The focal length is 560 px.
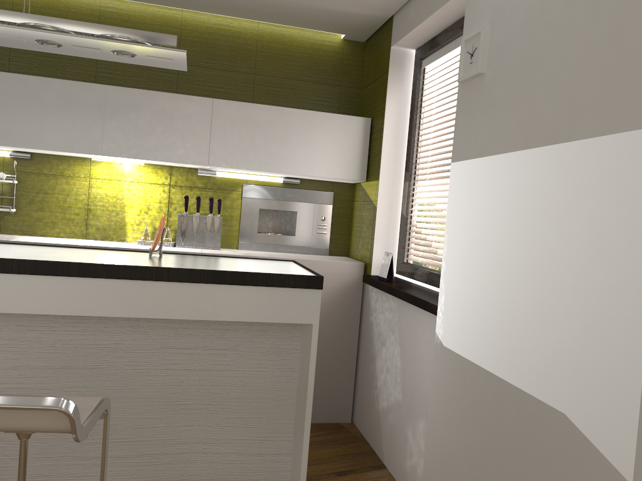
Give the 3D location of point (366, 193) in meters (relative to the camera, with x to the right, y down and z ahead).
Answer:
(0.31, -0.33, 3.82)

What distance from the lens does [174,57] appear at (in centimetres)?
233

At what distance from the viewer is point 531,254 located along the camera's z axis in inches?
68.6

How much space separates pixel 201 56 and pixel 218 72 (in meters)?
0.15

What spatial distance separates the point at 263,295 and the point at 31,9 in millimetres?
2733

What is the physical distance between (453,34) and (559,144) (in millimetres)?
1606

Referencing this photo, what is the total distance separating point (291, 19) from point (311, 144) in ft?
2.80

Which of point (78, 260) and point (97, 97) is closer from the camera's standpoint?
point (78, 260)

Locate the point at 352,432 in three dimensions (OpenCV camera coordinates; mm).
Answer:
(200, 1237, 3580)

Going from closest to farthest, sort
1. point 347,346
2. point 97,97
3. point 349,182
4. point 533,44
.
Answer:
point 533,44 → point 97,97 → point 347,346 → point 349,182

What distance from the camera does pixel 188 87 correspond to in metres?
3.81

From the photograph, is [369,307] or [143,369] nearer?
[143,369]

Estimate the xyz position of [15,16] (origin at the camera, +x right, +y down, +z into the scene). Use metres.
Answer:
(-1.20, -0.88, 2.18)

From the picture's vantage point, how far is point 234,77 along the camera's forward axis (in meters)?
3.88

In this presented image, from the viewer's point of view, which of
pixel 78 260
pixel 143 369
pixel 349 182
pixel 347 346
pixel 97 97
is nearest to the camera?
pixel 78 260

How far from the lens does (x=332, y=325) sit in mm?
3672

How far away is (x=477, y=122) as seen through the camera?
2.14 metres

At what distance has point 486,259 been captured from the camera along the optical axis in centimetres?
201

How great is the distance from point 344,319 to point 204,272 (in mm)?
1722

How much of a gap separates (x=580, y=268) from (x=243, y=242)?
274cm

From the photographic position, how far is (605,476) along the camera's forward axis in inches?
54.4

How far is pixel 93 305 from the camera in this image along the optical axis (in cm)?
205
